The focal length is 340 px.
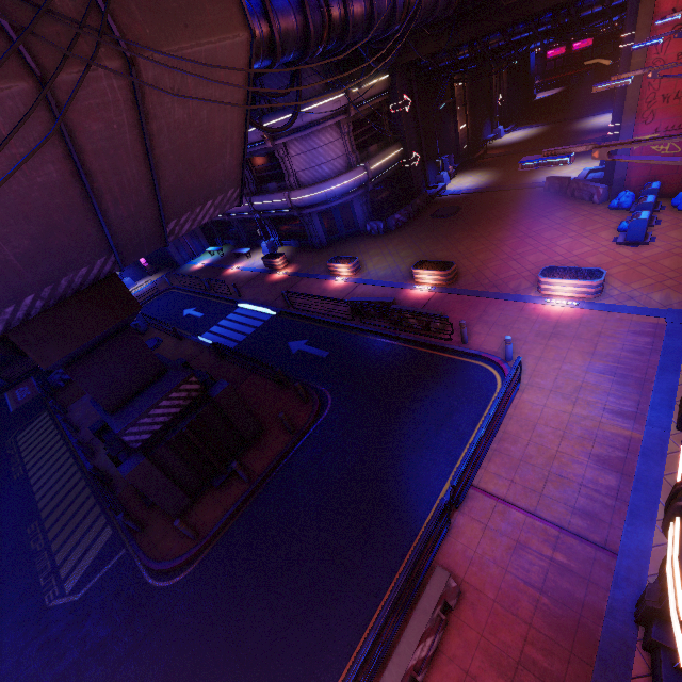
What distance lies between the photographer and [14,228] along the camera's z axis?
20.7 feet

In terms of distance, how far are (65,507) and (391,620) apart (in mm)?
13834

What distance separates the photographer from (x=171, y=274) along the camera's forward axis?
34312 mm

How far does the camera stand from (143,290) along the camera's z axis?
33.0 metres

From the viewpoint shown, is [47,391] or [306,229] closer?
[47,391]

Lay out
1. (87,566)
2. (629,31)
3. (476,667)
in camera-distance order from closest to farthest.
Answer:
(476,667)
(87,566)
(629,31)

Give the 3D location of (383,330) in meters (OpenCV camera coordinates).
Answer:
(1.98, -0.48, 16.06)

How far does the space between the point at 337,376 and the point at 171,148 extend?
32.7 feet

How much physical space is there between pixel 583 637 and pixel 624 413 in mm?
5800

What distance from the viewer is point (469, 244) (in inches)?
789

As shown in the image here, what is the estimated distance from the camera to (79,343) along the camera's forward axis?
29.1ft

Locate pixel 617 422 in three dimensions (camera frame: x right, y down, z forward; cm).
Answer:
(767, 226, 946)

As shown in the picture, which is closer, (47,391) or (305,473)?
(305,473)

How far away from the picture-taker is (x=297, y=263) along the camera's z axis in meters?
26.0

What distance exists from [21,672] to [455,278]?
20721mm

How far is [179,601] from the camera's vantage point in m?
9.52

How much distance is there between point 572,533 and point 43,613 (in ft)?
50.1

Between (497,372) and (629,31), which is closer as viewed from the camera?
(497,372)

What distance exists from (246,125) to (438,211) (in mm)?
19315

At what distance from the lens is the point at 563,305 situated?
13672mm

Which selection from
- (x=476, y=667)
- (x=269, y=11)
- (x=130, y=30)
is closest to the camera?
(x=130, y=30)

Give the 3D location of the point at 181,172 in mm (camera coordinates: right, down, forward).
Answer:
(-3953, -4191, 8461)

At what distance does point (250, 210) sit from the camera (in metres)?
28.6
